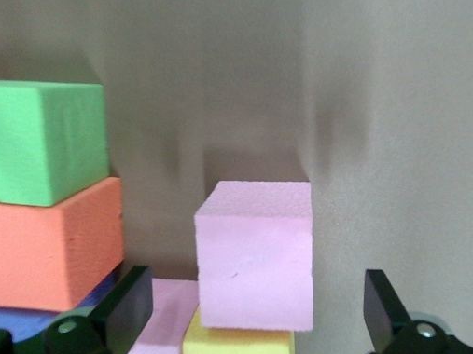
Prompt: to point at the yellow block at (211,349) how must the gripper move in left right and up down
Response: Left 0.9 in and down 1.4 in

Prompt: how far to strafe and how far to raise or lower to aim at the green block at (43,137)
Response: Left 4.2 in and up 2.7 in

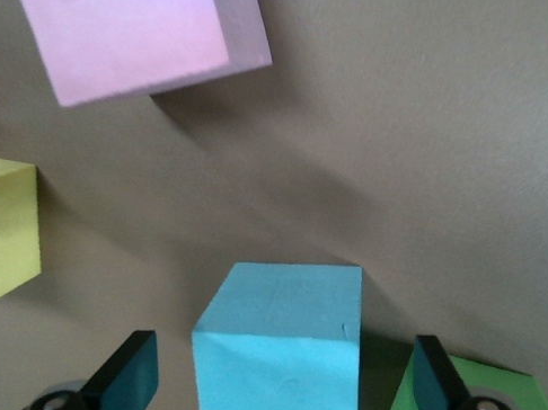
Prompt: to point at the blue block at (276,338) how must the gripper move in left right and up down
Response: Left 0.1 in and up 0.4 in

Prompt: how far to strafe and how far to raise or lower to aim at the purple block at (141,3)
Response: Left 1.6 in and up 4.7 in

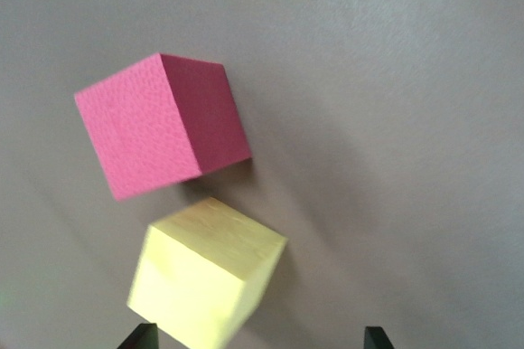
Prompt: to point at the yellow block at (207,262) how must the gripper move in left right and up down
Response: Left 1.1 in and up 1.4 in

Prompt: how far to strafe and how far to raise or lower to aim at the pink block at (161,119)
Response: Left 1.9 in and up 4.2 in

